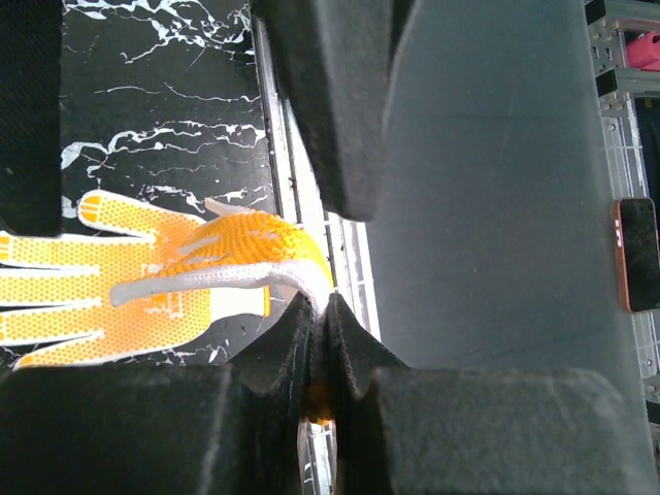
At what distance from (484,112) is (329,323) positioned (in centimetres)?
48.9

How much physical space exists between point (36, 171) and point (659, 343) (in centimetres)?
78.6

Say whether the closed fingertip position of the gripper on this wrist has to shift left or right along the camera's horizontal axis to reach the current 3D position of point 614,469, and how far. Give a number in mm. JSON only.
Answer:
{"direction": "right", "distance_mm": 22}

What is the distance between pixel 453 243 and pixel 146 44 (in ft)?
1.250

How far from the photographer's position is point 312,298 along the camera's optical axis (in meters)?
0.131

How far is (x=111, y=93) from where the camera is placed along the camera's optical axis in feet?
1.166

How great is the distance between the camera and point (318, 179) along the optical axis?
0.062 meters

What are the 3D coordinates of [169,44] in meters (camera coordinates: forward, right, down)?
(0.377, -0.143, -0.194)

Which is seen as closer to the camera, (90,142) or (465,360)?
(90,142)

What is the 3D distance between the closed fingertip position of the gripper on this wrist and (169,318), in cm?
24.3

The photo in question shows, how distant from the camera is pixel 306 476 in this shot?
0.389 meters

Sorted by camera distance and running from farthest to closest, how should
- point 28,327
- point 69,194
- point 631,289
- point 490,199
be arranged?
1. point 631,289
2. point 490,199
3. point 69,194
4. point 28,327

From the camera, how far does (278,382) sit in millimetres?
69

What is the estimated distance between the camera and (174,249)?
36.0 centimetres

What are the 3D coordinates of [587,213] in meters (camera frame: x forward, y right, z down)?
(0.570, 0.378, -0.053)

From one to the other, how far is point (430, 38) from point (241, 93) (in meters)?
0.251

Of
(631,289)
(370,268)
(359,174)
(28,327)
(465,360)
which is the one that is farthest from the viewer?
(631,289)

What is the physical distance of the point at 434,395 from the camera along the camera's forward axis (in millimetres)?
33

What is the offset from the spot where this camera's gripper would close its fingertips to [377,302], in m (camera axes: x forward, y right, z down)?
(0.287, 0.061, 0.037)

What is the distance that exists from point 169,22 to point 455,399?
443 mm

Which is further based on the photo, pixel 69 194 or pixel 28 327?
pixel 69 194

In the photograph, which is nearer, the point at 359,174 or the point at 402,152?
the point at 359,174

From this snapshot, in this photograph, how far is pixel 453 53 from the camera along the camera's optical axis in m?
0.500

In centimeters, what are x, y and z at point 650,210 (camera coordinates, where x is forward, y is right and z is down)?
(59.8, 49.1, -6.0)

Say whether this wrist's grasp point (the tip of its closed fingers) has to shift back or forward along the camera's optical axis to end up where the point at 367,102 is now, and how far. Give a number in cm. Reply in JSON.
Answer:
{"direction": "back", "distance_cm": 9.1}

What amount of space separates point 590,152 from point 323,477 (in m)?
0.568

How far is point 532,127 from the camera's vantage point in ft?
1.778
